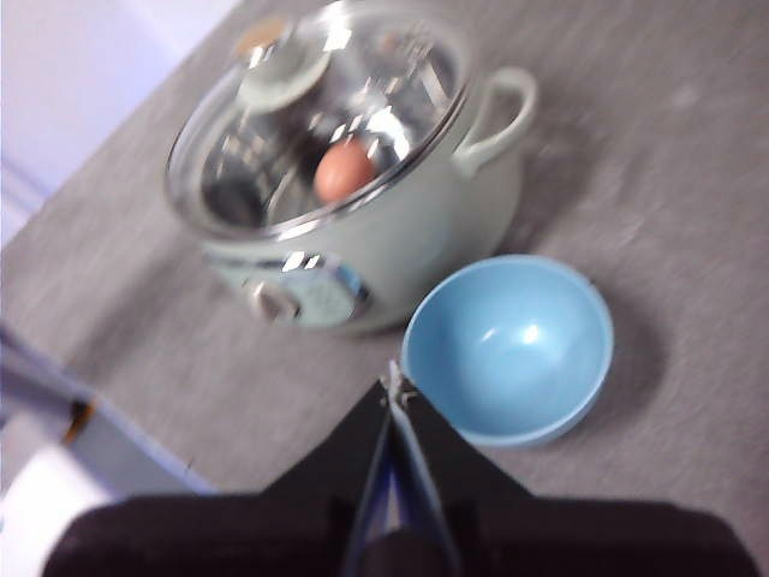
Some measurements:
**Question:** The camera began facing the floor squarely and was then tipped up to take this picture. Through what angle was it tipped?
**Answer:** 42 degrees

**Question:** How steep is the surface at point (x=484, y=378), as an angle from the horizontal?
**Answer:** 12 degrees

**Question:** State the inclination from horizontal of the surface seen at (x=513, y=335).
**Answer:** 25 degrees

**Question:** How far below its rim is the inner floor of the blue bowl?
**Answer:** 52 millimetres

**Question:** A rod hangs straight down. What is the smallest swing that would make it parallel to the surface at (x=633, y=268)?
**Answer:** 90 degrees

